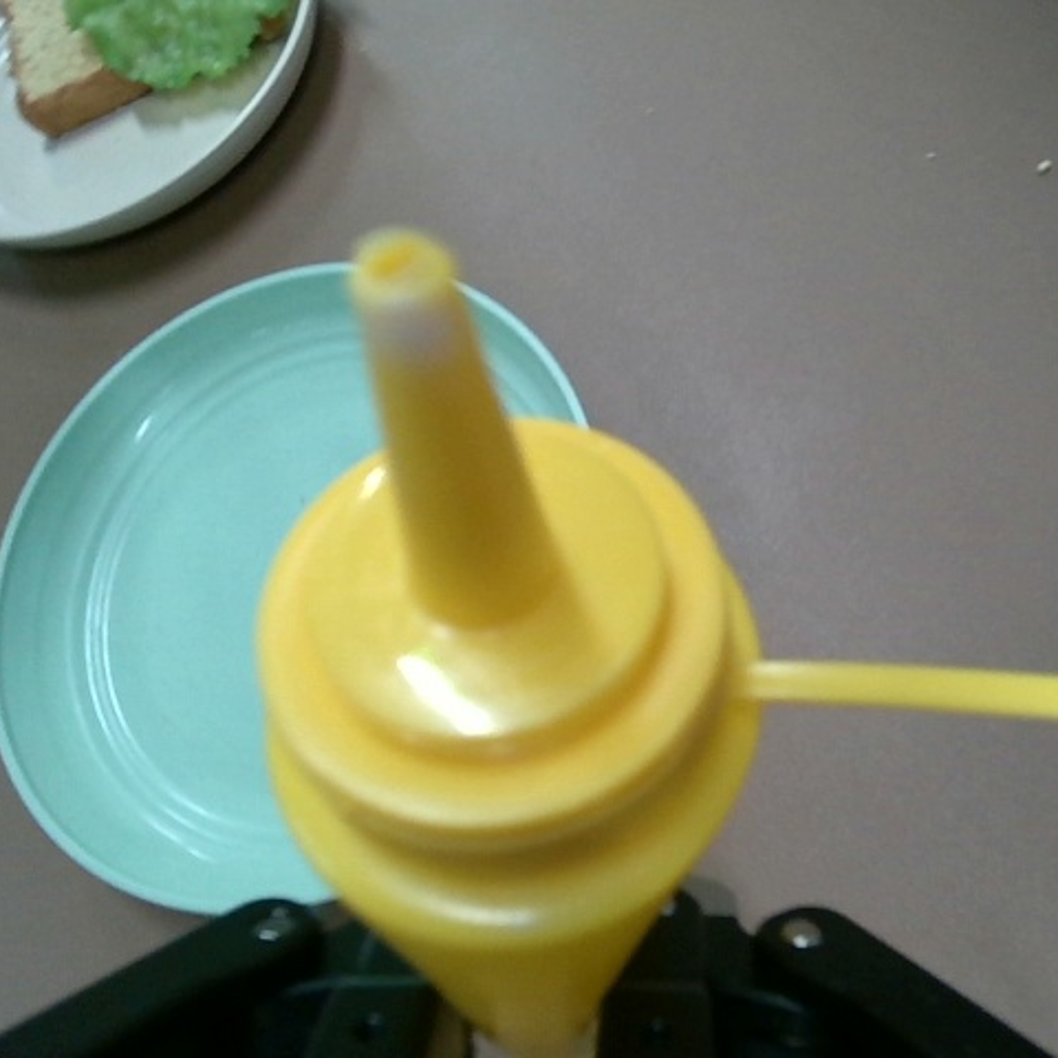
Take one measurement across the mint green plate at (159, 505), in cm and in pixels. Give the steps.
True size ≈ 18.6 cm
Edges: (140, 896), (208, 302)
Size in pixels = √((208 - 140)² + (896 - 302)²) = 598 px
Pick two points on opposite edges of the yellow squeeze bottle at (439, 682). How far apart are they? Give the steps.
True size ≈ 4.9 cm
Edges: (293, 828), (658, 467)
Size in pixels = √((658 - 293)² + (828 - 467)²) = 513 px
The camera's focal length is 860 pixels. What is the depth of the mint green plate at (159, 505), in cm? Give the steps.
Distance = focal length · true size / size in pixels = 860 · 18.6 / 598 = 26.7 cm
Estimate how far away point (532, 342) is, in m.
0.257
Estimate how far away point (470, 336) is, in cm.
6.3
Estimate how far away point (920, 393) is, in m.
0.258
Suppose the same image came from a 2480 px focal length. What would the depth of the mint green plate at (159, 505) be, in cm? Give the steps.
Distance = focal length · true size / size in pixels = 2480 · 18.6 / 598 = 77.1 cm
